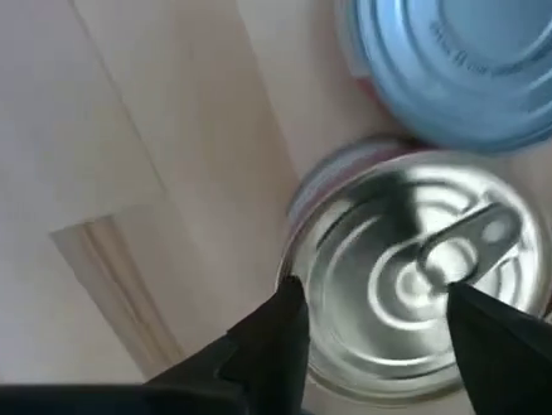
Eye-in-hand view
L/R of the silver pull-tab tin at 419,278 w.r.t. gripper: right
the silver pull-tab tin at 419,278 depth (from camera): 12.2 cm
